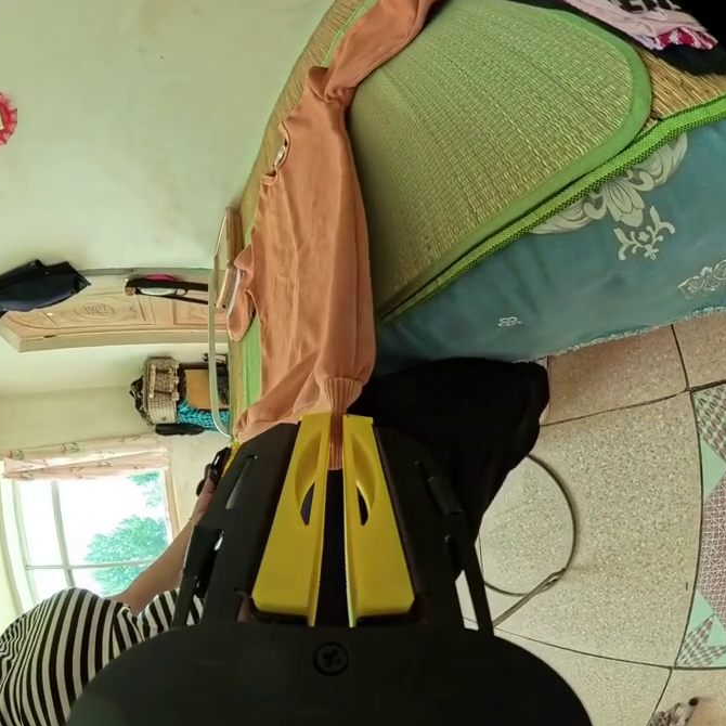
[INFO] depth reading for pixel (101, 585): 197.4 cm.
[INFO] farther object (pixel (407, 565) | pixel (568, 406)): Pixel (568, 406).
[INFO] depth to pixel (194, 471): 289.3 cm.
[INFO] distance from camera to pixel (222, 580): 5.1 cm.
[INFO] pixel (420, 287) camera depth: 30.5 cm.
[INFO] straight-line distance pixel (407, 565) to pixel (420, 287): 27.8 cm.
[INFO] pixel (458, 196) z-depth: 25.4 cm.
